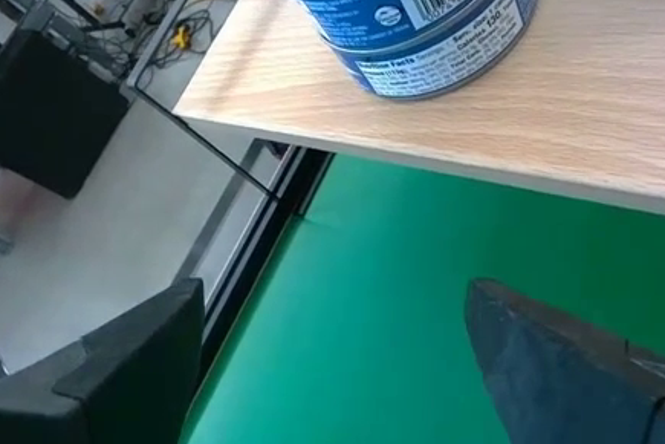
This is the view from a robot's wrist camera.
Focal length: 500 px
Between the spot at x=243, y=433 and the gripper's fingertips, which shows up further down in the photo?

the spot at x=243, y=433

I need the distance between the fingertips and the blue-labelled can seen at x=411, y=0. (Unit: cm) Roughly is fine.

11 cm

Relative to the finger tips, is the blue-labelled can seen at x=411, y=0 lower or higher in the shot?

higher

